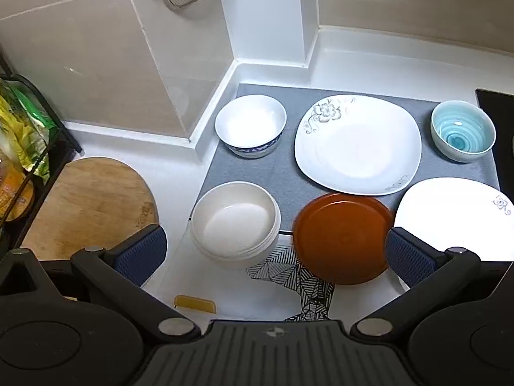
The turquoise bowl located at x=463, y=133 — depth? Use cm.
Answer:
~54.4 centimetres
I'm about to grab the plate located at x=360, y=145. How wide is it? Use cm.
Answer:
~20.6 centimetres
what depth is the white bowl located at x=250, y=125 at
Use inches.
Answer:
~22.3 inches
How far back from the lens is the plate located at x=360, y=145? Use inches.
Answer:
~22.0 inches
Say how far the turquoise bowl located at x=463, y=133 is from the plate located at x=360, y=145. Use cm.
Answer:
~19.6 centimetres
